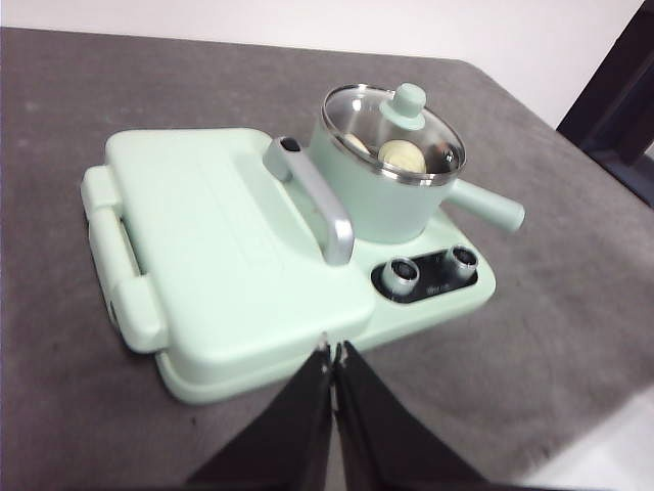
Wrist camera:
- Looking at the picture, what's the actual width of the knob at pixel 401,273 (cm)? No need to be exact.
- 3 cm
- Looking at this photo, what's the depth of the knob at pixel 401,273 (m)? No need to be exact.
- 0.44 m
